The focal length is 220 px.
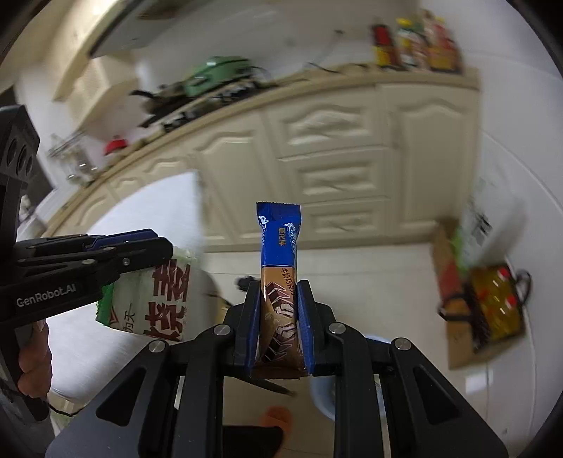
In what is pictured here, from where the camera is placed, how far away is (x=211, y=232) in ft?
3.88

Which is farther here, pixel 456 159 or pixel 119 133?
pixel 119 133

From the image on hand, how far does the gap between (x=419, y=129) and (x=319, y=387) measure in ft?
2.73

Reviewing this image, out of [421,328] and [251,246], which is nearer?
[421,328]

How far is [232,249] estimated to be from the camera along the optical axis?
1255 mm

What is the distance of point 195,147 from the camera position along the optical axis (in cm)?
82.0

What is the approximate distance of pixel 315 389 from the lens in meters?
0.42

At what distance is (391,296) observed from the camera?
78.0cm

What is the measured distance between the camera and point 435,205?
730mm

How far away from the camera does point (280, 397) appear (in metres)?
0.61

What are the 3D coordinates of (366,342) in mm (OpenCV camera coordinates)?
(32, 40, 65)

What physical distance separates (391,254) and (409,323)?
0.36 metres

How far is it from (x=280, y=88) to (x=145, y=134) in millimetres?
1413

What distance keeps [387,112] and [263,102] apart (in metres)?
0.41

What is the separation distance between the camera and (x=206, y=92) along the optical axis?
0.74 m

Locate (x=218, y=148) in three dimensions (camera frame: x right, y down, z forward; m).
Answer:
(-0.231, -0.331, 0.802)

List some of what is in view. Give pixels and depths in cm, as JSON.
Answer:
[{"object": "orange slipper", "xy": [276, 418], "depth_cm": 52.7}]
